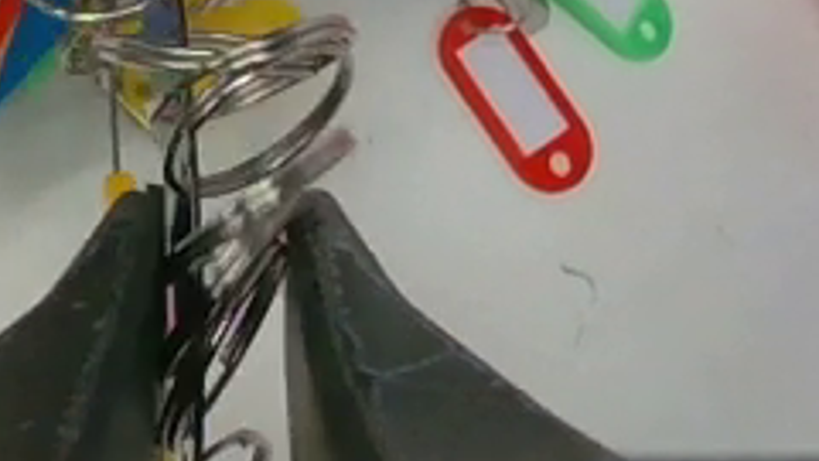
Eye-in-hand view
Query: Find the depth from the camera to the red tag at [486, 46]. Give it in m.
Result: 0.317 m
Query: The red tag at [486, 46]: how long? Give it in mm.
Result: 49 mm
